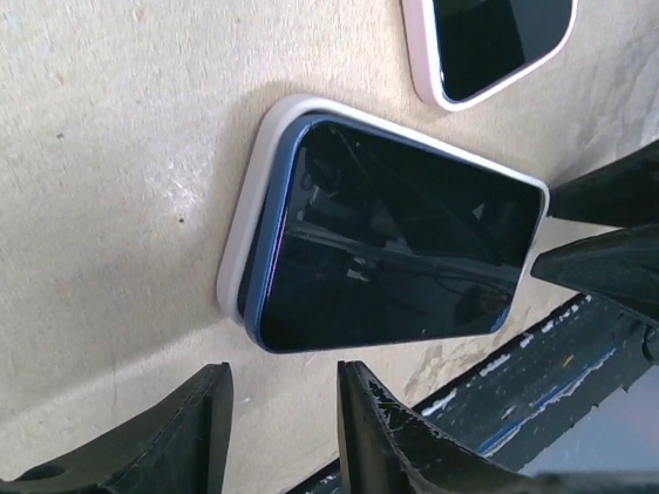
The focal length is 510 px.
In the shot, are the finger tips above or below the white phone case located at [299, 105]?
below
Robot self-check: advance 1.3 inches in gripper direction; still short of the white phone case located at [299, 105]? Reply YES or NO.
YES
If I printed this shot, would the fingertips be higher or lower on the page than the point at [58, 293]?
lower
